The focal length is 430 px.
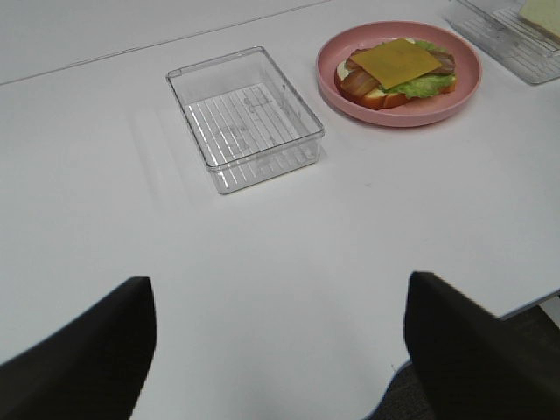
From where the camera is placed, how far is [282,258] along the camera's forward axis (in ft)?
1.359

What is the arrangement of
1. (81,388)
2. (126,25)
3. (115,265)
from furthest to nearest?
1. (126,25)
2. (115,265)
3. (81,388)

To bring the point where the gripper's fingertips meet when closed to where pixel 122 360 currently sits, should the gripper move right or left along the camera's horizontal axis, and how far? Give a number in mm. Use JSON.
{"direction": "left", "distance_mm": 35}

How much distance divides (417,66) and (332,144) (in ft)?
0.500

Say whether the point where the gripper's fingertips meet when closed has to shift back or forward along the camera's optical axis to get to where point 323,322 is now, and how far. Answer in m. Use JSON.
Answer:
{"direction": "forward", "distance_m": 0.249}

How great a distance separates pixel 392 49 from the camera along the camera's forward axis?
576mm

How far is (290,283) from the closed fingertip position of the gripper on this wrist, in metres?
0.281

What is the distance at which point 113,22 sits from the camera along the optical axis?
28.78 inches

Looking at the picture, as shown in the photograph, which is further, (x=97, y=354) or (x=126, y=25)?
(x=126, y=25)

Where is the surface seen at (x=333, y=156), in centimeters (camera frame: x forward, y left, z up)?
(50.2, -6.5, 4.0)

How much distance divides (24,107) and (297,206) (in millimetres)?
409

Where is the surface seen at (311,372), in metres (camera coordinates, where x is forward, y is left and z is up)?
(0.344, -0.026, -0.144)

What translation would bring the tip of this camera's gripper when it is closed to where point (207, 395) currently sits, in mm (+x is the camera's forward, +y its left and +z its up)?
(216, 55, -127)

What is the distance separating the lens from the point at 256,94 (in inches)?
23.06

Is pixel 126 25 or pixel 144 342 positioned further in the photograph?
pixel 126 25

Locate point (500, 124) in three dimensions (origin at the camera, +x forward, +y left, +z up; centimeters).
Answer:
(52.1, -26.6, 7.9)

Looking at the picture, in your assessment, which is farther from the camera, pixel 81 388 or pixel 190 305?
pixel 190 305

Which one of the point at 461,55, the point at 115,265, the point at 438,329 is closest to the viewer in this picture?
the point at 438,329

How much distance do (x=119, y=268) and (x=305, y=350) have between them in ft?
0.637

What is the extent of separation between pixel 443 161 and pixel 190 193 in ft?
0.933

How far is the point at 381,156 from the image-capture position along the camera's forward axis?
49.7cm

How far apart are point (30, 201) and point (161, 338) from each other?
23.5 cm

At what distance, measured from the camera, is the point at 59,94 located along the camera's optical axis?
1.988ft

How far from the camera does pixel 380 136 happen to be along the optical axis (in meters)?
0.519

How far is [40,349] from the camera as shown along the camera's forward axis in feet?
0.265

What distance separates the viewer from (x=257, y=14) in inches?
28.59

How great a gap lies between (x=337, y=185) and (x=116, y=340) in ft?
1.287
